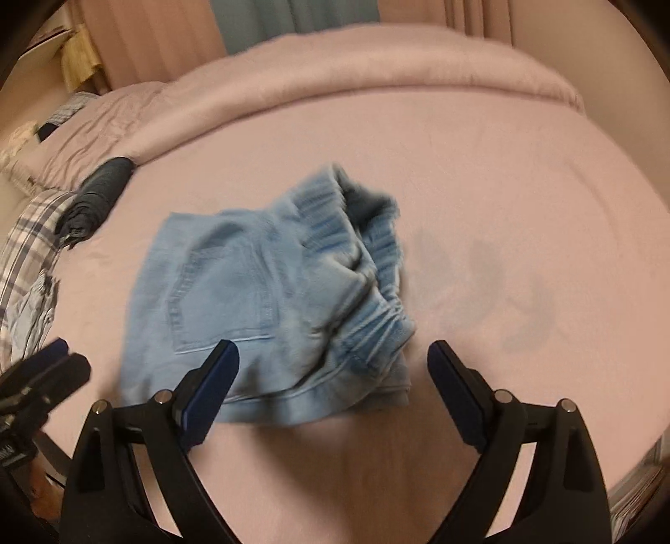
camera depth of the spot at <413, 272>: 0.19 m
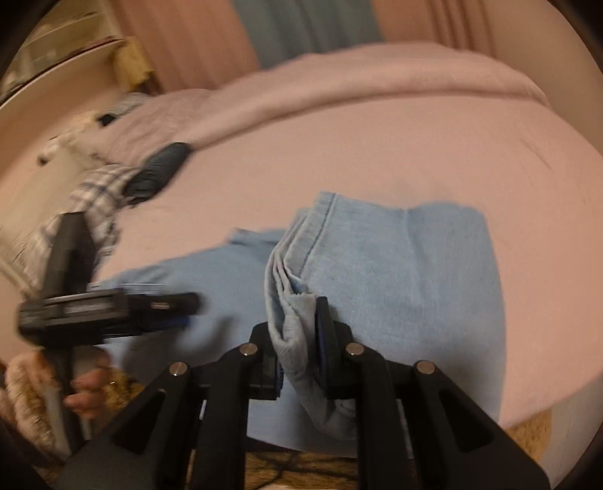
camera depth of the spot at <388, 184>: 0.27 m
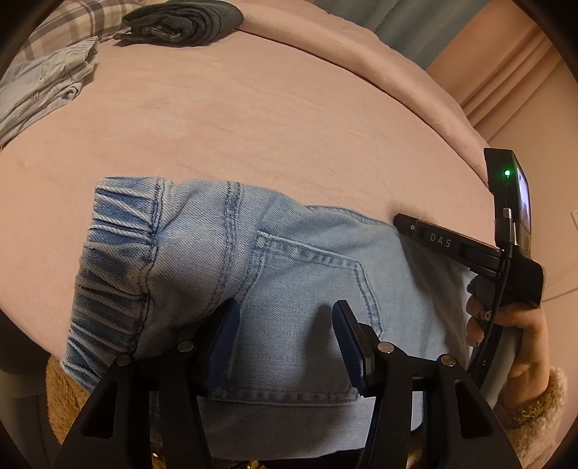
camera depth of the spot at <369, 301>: 0.15 m
